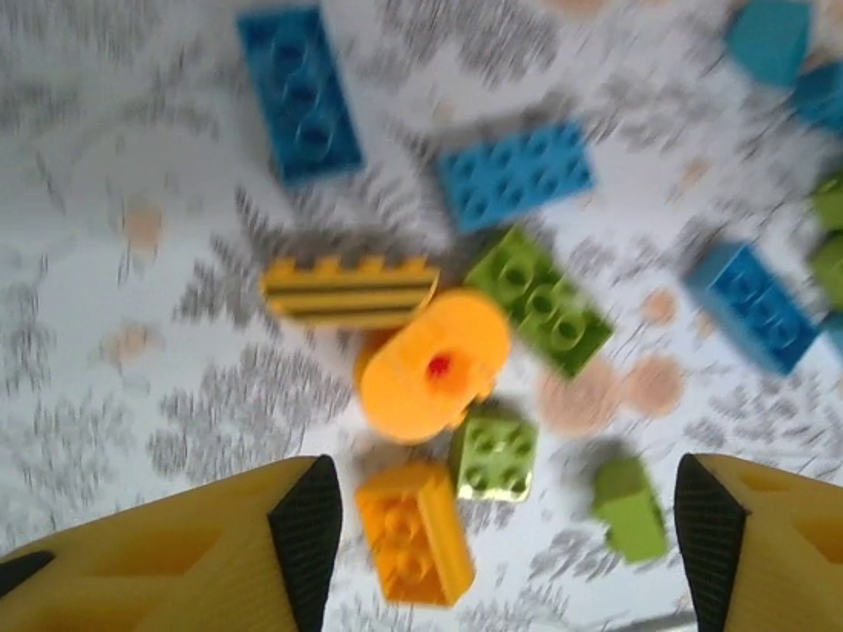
Q1. Shifting the striped yellow brick at <347, 290> which way, left or right in the camera view, would widen the horizontal gap between it and the green brick at <538, 302>?
A1. left

Q2. If the column index for the striped yellow brick at <347, 290> were accidentally copied from the green brick at <538, 302>, would it be too large or too small, with columns numbered left to right?
A2. too large

